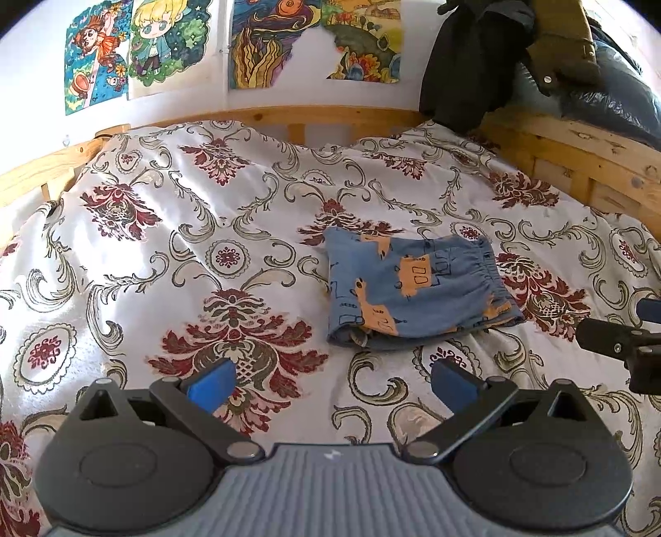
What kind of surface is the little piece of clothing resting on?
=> It is resting on a bed covered with a shiny, ornate fabric.
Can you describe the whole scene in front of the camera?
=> A small pair of blue shorts with orange animals lies on a shiny pale cover decorated with dark red and olive motifs. Behind it are wooden rails, colourful pictures on a white wall, and dark items piled at the upper right. Black gripper parts with blue pads show along the bottom and right edges.
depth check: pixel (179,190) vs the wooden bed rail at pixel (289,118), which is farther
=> The wooden bed rail at pixel (289,118)
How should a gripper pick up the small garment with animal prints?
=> Pinch the fabric gently and lift.
